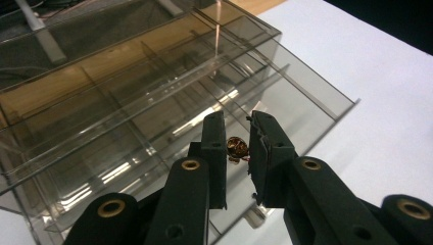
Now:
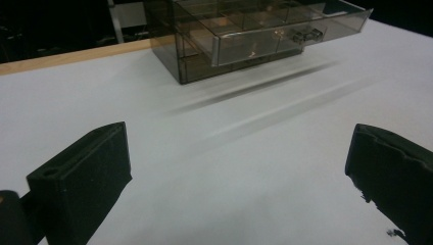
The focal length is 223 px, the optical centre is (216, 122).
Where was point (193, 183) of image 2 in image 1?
out of view
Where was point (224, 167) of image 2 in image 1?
out of view
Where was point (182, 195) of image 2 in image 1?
out of view
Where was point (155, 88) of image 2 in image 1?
out of view
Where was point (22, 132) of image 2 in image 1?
out of view
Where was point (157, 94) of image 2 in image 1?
out of view
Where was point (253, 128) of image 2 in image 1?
out of view
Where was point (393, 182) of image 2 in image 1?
on the gripper
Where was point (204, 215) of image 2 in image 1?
out of view
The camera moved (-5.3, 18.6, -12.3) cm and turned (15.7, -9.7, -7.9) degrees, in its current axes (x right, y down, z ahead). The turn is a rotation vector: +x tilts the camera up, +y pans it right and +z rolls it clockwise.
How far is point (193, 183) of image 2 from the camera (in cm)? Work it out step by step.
Match in image 1: out of view, so can't triangulate
Depth by eye: about 19.3 cm
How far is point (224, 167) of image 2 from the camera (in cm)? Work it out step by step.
Match in image 1: out of view, so can't triangulate
Depth by eye: about 20.5 cm
